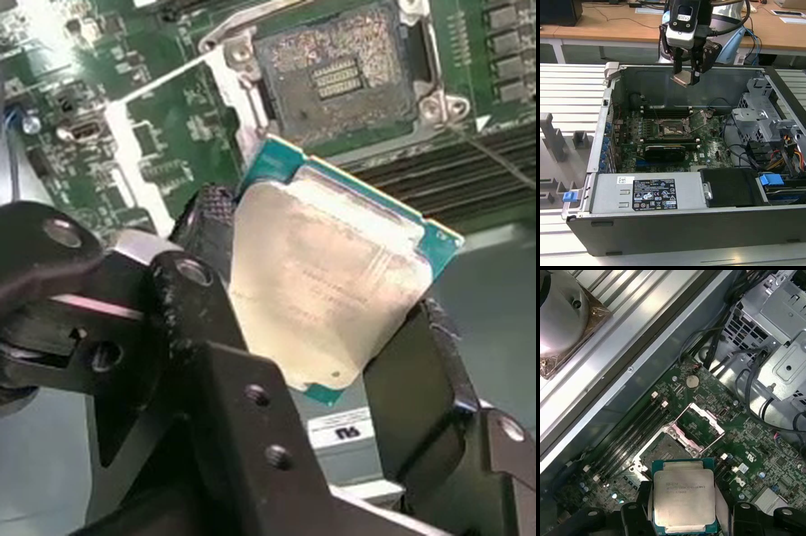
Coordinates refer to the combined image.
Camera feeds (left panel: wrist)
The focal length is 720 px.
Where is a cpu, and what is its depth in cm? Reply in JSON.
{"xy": [329, 264], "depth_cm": 13.9}
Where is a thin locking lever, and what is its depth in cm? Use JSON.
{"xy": [529, 179], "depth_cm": 32.2}
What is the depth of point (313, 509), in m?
0.074
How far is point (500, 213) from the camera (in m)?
0.336
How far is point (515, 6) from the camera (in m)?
0.282
